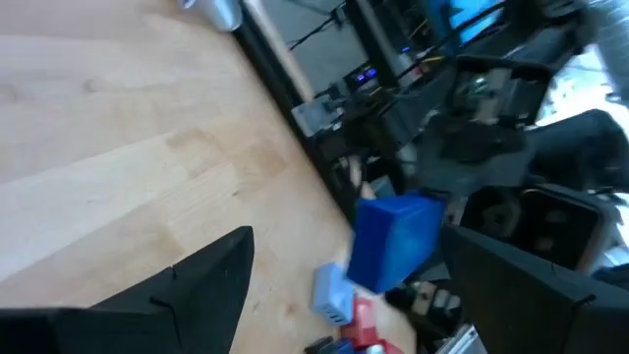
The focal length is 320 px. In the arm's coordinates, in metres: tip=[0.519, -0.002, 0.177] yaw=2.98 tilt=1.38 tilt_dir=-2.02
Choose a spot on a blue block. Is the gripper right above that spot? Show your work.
Blue block: pixel (394, 241)
Spot straight below the gripper: below the picture
Offset right in the picture ≈ 0.016 m
Offset up in the picture ≈ 0.003 m
Picture right, in the arm's axes = (cos(yaw), sin(yaw)) = (cos(2.98), sin(2.98)) = (-0.987, 0.161)
Picture up, in the arm's axes = (-sin(yaw), cos(yaw)) = (-0.161, -0.987)
Move = offset right × picture right + offset up × picture up = 0.016 × (-0.987, 0.161) + 0.003 × (-0.161, -0.987) = (-0.016, 0.000) m
Goal = tip + move = (0.519, -0.002) + (-0.016, 0.000) = (0.503, -0.002) m
Length of the move = √((-0.016)² + 0.000²) = 0.016 m
Lined up (within 0.02 m)? 0.016 < 0.02, so yes
